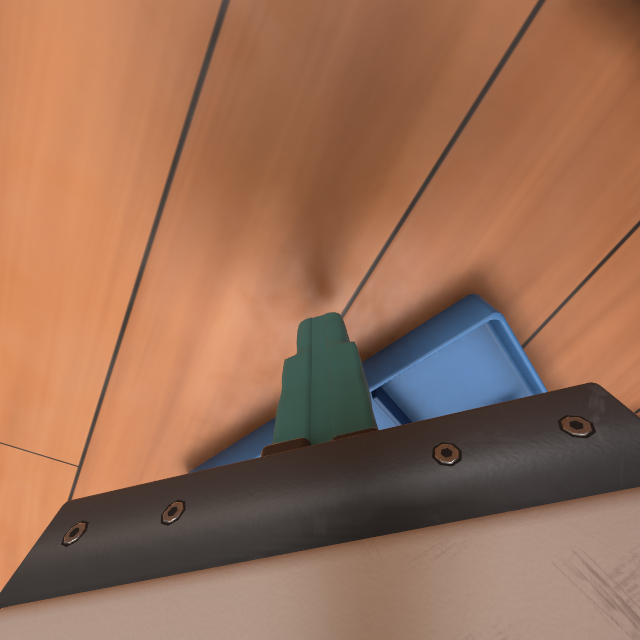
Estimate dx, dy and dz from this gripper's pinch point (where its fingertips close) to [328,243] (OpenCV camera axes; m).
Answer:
(0.002, -0.043, 0.005)

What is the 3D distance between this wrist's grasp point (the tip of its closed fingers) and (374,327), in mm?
38

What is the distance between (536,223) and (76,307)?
9.14 inches

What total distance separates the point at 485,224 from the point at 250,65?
0.396 ft

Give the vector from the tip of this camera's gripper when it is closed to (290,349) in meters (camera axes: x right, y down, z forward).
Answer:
(-0.019, 0.010, 0.032)

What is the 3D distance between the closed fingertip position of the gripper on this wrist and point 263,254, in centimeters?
4.9

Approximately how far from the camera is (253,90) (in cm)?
13.0

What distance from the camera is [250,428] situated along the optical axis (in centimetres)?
21.1

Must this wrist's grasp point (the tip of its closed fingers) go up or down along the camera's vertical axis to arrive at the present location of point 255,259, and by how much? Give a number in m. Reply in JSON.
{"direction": "up", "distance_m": 0.036}

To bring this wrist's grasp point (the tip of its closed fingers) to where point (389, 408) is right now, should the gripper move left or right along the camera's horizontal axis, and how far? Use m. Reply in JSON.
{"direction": "right", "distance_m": 0.036}

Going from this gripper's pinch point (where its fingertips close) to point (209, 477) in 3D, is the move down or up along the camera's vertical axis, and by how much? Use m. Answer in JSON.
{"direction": "down", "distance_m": 0.025}

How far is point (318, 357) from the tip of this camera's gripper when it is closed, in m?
0.04

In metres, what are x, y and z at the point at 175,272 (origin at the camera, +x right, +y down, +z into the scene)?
(-0.072, -0.024, 0.163)

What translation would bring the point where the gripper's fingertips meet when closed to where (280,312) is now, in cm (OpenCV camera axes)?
(-2.3, -1.0, 2.1)

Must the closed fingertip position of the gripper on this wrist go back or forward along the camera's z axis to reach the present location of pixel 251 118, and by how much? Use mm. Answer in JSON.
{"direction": "back", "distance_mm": 18}

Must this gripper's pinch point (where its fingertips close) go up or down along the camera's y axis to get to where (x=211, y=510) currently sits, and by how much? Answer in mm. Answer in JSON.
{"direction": "down", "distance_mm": 28}

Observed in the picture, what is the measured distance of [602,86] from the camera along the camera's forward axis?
0.13m

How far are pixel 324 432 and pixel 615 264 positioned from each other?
0.579 ft

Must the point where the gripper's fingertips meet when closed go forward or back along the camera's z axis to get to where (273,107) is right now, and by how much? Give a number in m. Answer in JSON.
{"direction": "back", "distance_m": 0.020}

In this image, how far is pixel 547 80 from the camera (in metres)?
0.13
